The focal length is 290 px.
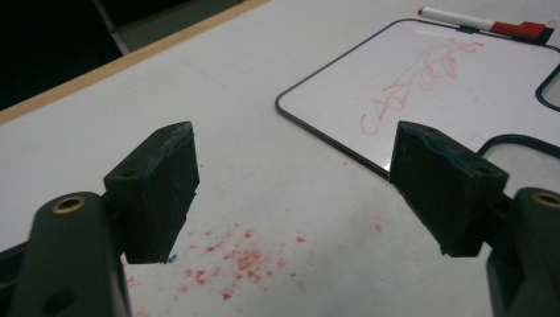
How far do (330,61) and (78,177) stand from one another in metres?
0.256

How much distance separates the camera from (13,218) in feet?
0.704

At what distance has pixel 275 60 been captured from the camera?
318 millimetres

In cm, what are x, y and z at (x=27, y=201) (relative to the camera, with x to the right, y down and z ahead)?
(-20.1, 3.4, 22.5)

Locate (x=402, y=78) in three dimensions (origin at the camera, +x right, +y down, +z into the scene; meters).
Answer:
(0.107, -0.071, 0.252)

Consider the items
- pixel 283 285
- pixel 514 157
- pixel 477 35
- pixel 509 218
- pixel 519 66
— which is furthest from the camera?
pixel 477 35

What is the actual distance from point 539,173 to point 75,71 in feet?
5.658

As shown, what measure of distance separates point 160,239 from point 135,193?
0.016m

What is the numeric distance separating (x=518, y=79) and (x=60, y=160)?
393 millimetres

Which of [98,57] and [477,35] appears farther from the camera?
[98,57]

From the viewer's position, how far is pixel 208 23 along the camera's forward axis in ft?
1.473

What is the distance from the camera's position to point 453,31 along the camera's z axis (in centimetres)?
29.4

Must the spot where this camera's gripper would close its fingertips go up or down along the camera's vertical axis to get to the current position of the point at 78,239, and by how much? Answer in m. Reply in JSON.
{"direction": "down", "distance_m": 0.022}

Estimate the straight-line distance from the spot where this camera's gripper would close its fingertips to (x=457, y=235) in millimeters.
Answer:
59

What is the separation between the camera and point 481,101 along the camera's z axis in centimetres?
21.6

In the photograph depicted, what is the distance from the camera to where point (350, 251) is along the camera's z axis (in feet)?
0.518

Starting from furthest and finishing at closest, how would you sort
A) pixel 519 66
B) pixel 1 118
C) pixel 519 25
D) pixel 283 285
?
pixel 1 118
pixel 519 25
pixel 519 66
pixel 283 285

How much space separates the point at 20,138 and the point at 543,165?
442 mm

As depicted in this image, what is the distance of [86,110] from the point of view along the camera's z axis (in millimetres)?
309

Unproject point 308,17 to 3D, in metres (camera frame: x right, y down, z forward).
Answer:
(0.038, -0.189, 0.383)

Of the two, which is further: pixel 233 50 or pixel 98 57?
pixel 98 57

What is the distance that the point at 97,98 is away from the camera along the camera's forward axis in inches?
12.77

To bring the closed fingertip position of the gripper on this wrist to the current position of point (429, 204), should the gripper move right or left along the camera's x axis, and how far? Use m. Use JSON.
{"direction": "right", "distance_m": 0.043}

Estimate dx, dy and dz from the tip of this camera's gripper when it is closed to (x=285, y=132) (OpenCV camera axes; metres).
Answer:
(0.000, -0.016, 0.124)

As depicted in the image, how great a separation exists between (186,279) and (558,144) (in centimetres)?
24.1

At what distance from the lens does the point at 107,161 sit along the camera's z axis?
244mm

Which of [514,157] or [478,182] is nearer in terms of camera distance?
[478,182]
